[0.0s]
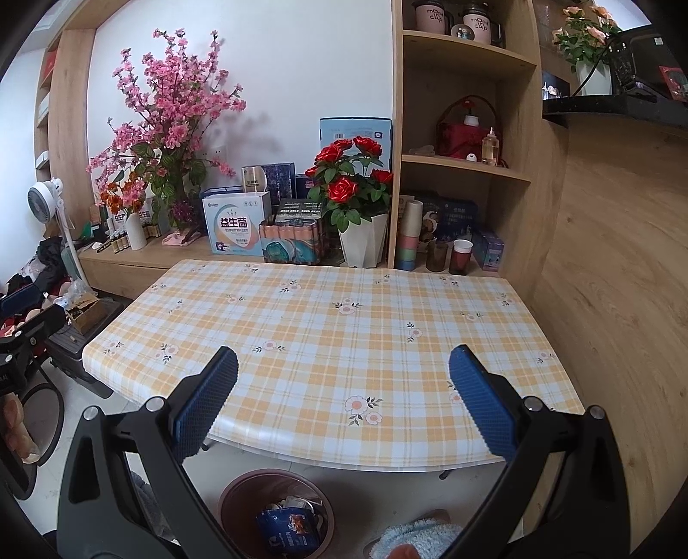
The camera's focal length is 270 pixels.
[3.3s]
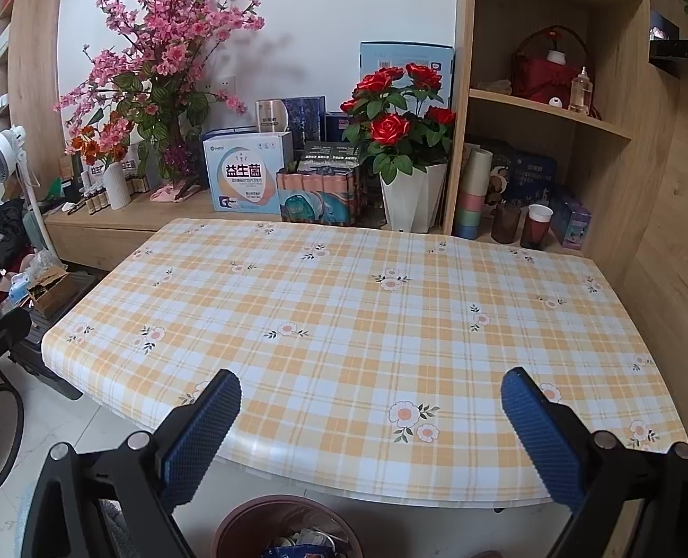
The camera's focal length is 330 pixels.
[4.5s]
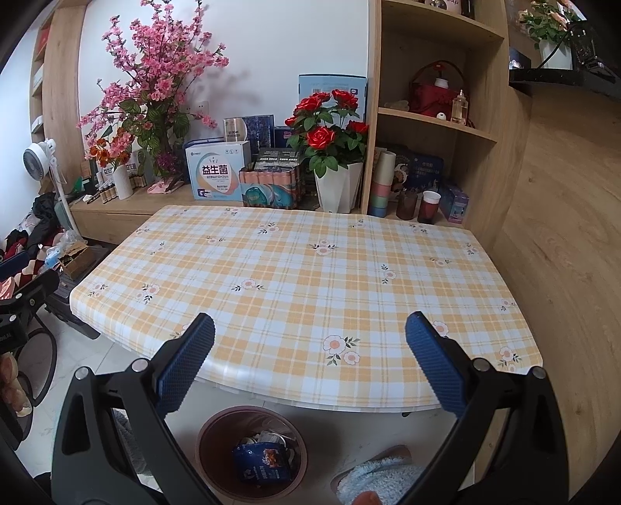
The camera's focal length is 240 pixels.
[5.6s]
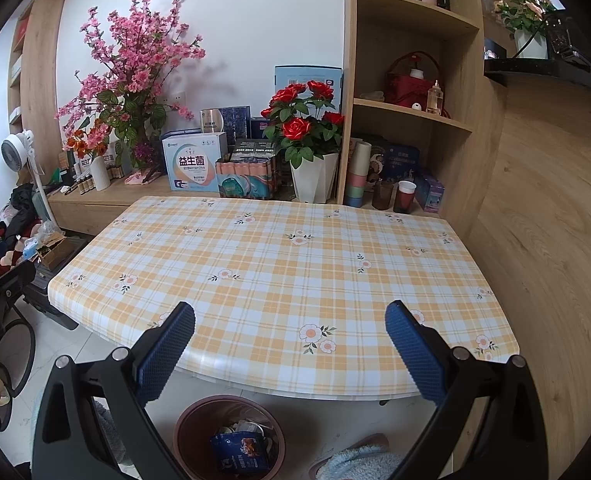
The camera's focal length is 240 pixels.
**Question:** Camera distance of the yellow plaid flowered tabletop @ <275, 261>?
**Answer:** 54.5 cm

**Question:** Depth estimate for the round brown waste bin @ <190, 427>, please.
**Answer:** 41.9 cm

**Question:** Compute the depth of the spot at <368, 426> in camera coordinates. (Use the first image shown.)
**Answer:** 37.8 cm

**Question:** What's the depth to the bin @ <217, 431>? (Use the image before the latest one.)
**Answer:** 44.9 cm

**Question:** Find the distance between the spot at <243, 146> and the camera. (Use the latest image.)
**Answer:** 89.0 cm

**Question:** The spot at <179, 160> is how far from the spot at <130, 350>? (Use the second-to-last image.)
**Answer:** 100.6 cm

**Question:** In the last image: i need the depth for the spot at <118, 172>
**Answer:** 111.9 cm

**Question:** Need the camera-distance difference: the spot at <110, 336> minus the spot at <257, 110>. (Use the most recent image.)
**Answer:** -61.8 cm

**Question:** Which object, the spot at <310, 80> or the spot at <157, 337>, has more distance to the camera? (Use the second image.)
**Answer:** the spot at <310, 80>

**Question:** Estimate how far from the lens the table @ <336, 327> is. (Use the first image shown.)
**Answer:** 59.3 cm

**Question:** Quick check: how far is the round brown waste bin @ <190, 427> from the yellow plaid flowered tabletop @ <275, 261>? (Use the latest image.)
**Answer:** 49.6 cm

